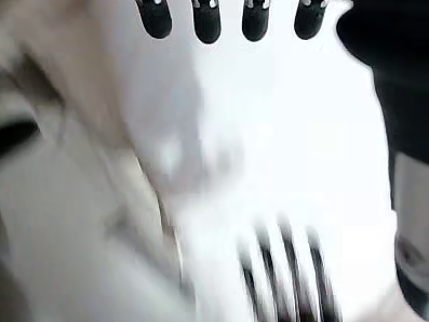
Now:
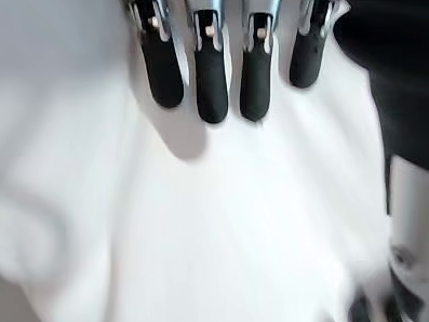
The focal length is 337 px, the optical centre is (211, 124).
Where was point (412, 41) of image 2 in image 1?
on the gripper
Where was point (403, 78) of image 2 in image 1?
on the gripper
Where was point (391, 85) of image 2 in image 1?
on the gripper
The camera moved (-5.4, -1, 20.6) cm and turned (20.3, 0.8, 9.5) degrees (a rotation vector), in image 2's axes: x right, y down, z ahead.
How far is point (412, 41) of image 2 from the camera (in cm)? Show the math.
Same point in image 1: it moves with the camera, so can't triangulate
Depth ≈ 6.0 cm
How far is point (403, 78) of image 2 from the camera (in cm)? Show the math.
Same point in image 1: it moves with the camera, so can't triangulate
Depth ≈ 6.4 cm
